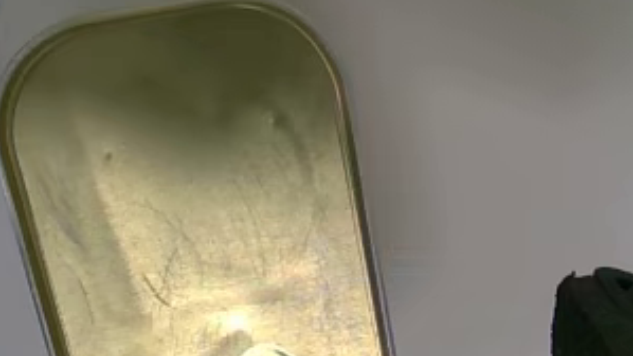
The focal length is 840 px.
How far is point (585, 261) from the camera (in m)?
0.194
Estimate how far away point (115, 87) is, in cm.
12.7
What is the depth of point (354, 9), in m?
0.175
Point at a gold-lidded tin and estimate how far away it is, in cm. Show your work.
Position in the image: (174, 143)
Opposite edges: (46, 322), (371, 262)
Span in the image = sqrt((371 - 46)^2 + (322 - 262)^2) = 330 px
Actual span ≈ 5.4 cm
Distance = focal length * actual span / span in the image = 840 * 5.4 / 330 = 13.7 cm
